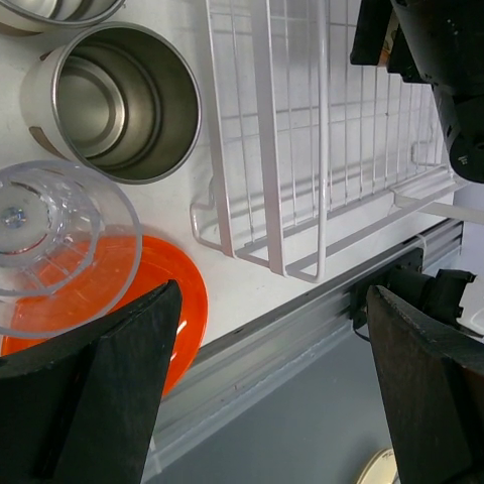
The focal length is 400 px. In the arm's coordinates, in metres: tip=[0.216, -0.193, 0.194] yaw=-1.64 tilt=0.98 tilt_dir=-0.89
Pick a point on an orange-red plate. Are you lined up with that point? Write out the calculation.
Orange-red plate: at (164, 262)
Spot straight below the gripper: (144, 242)
Error right in the picture: about 0.051 m
Error up in the picture: about -0.042 m
Picture right, in the arm's axes = (cos(yaw), sin(yaw)) = (cos(-1.64), sin(-1.64)) = (-0.069, -0.998)
Picture up, in the arm's axes = (-sin(yaw), cos(yaw)) = (0.998, -0.069)
Move = error right * picture right + error up * picture up = 0.051 * (-0.069, -0.998) + (-0.042) * (0.998, -0.069) = (-0.045, -0.048) m
Target = tip + move = (0.216, -0.193) + (-0.045, -0.048) = (0.171, -0.241) m
Distance to move = sqrt((-0.045)^2 + (-0.048)^2) = 0.066 m
Lined up (within 0.02 m)? 0.066 >= 0.02, so no
